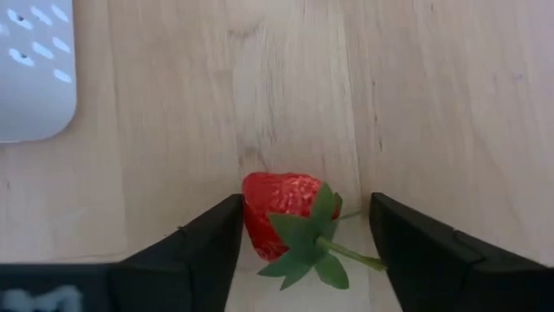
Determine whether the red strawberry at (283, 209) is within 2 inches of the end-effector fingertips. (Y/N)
Y
